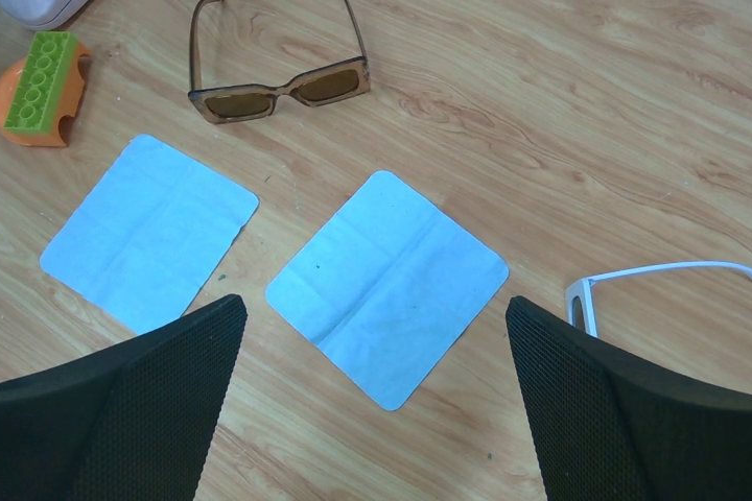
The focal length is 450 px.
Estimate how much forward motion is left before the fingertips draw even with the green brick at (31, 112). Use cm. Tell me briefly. Looks like 24.4 cm.
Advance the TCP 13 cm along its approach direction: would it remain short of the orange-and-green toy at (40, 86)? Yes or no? Yes
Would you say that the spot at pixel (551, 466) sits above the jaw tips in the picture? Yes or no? No.
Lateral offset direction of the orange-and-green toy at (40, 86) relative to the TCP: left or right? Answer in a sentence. For the orange-and-green toy at (40, 86), it's left.
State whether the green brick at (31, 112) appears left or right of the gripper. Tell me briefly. Left, no doubt.
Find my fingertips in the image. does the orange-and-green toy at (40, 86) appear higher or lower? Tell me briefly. In the image, the orange-and-green toy at (40, 86) appears higher than the fingertips.
